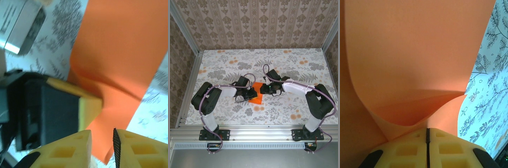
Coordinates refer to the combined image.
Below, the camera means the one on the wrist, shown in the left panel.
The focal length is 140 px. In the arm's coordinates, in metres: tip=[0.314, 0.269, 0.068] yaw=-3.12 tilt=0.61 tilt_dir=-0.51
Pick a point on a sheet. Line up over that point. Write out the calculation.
Sheet: pixel (129, 51)
Going straight down, the gripper lands at: (132, 109)
Error right in the picture ≈ -0.003 m
Error up in the picture ≈ 0.059 m
Picture right, in the arm's axes = (cos(yaw), sin(yaw)) = (cos(-3.12), sin(-3.12)) = (-1.000, -0.022)
Picture up, in the arm's axes = (-sin(yaw), cos(yaw)) = (0.022, -1.000)
Move = error right × picture right + error up × picture up = -0.003 × (-1.000, -0.022) + 0.059 × (0.022, -1.000) = (0.004, -0.059) m
Goal = tip + move = (0.314, 0.269) + (0.004, -0.059) = (0.318, 0.210) m
Length of the move = √(0.004² + (-0.059)²) = 0.059 m
Lined up before the move (within 0.02 m)? 0.059 ≥ 0.02, so no
